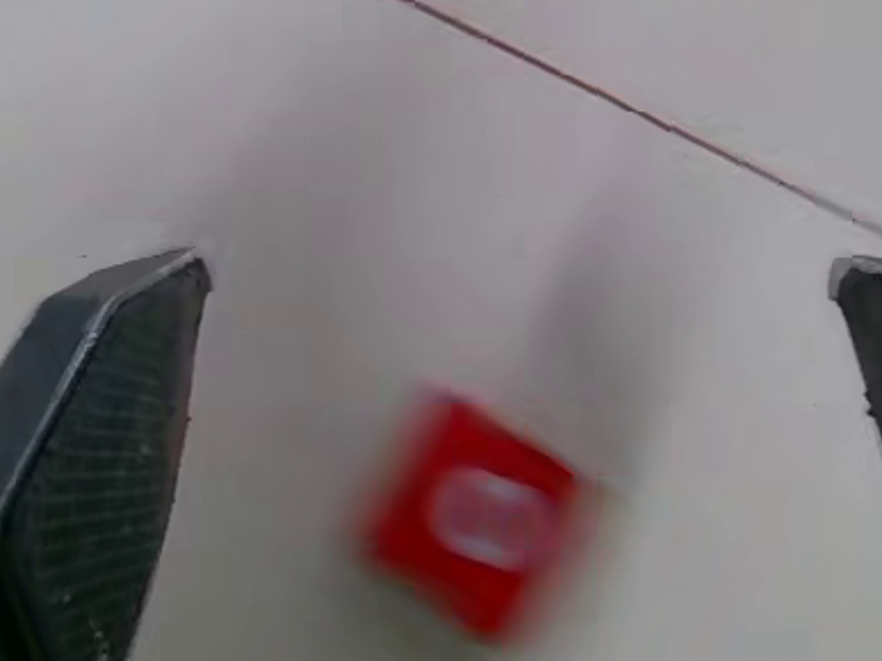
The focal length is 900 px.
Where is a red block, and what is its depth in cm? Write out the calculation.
Location: (477, 516)
Edges: (424, 592), (523, 437)
Apparent size = √((523 − 424)² + (592 − 437)²) = 184 px
Physical size ≈ 3.0 cm
Distance from the camera = focal length × physical size / apparent size = 900 × 3.0 / 184 = 14.7 cm
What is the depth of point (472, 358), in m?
0.17
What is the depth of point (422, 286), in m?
0.18
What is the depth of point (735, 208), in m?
0.20
